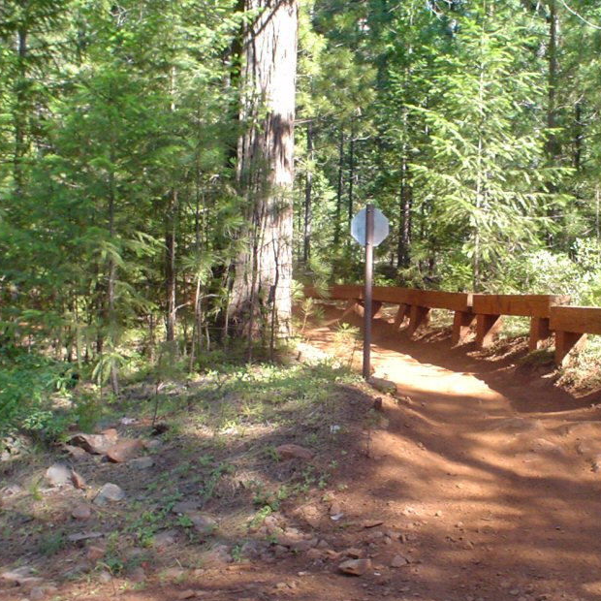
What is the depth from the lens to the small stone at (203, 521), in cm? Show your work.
Opposite edges: (188, 516), (217, 528)
Actual size parallel to the image plane ≈ 22.6 cm
Size in the image = √((217 - 188)² + (528 - 516)²) = 31 px
Focal length ≈ 770 px
Distance = focal length · actual size / size in the image = 770 · 22.6 / 31 = 561.4 cm
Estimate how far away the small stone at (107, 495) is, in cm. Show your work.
Opposite edges: (94, 497), (125, 494)
Actual size parallel to the image plane ≈ 24.0 cm
Size in the image = √((125 - 94)² + (497 - 494)²) = 31 px
Distance = focal length · actual size / size in the image = 770 · 24.0 / 31 = 596.1 cm
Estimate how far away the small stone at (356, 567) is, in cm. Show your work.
Opposite edges: (337, 567), (371, 567)
Actual size parallel to the image plane ≈ 22.0 cm
Size in the image = 371 - 337 = 34 px
Distance = focal length · actual size / size in the image = 770 · 22.0 / 34 = 498.2 cm
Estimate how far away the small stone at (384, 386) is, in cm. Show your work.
Opposite edges: (368, 379), (396, 393)
Actual size parallel to the image plane ≈ 36.9 cm
Size in the image = √((396 - 368)² + (393 - 379)²) = 31 px
Distance = focal length · actual size / size in the image = 770 · 36.9 / 31 = 916.5 cm
